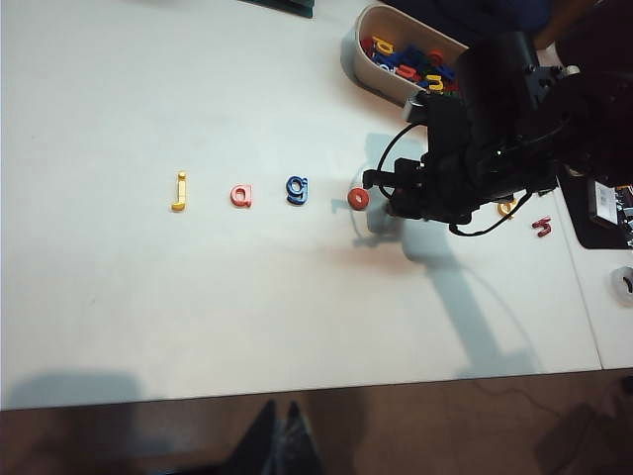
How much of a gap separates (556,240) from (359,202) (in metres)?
0.292

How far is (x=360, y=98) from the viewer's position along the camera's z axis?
57.8cm

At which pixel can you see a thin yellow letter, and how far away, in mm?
(179, 191), 443 mm

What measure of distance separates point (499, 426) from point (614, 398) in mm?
438

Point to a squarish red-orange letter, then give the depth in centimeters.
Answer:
[239,196], 46.6 centimeters

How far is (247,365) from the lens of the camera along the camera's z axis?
411 millimetres

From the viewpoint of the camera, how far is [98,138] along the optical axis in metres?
0.441

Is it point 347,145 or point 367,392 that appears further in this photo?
point 367,392

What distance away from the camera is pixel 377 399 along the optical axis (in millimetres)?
1099

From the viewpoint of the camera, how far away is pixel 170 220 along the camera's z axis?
43.5cm

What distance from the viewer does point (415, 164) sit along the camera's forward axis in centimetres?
45.1

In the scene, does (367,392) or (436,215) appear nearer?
(436,215)

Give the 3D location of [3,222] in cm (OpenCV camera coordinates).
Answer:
(-27.5, -1.4, 38.6)

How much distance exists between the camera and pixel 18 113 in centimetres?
42.4

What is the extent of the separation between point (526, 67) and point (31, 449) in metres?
0.953

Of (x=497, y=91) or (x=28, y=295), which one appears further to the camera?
(x=28, y=295)

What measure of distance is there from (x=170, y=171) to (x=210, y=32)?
195 millimetres

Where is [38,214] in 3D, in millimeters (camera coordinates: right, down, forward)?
(-253, -22, 398)

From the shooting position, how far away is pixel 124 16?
0.501m
